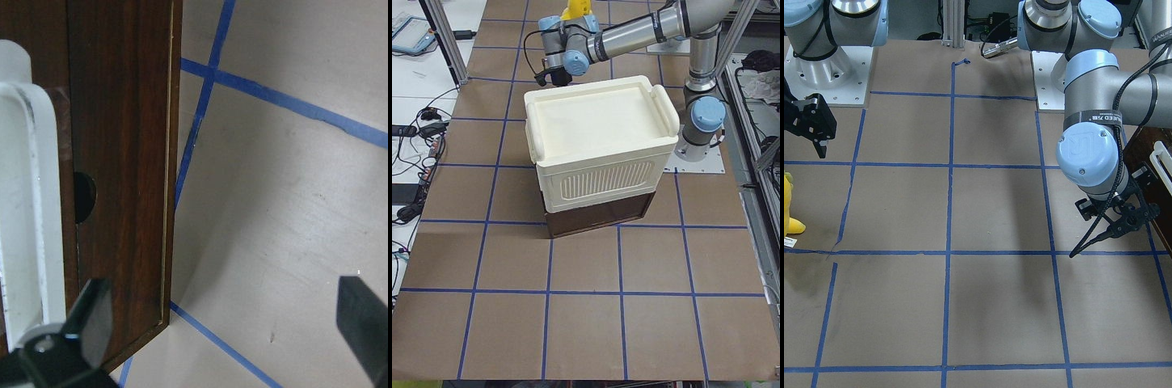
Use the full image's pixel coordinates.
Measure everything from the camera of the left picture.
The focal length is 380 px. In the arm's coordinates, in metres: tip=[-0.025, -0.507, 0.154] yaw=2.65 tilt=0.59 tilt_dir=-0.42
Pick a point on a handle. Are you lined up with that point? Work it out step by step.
Handle: at (20, 195)
Spot straight below the gripper: (326, 203)
Gap right in the picture ≈ -0.130 m
Gap up in the picture ≈ 0.023 m
Picture right, in the arm's axes = (cos(yaw), sin(yaw)) = (cos(2.65), sin(2.65)) = (-0.882, 0.472)
Picture up, in the arm's axes = (-sin(yaw), cos(yaw)) = (-0.472, -0.882)
Move = gap right × picture right + gap up × picture up = -0.130 × (-0.882, 0.472) + 0.023 × (-0.472, -0.882) = (0.104, -0.082) m
Target = tip + move = (-0.025, -0.507) + (0.104, -0.082) = (0.079, -0.589) m
Length of the move = √(0.104² + (-0.082)²) = 0.132 m
Lined up (within 0.02 m)? 0.132 ≥ 0.02, so no
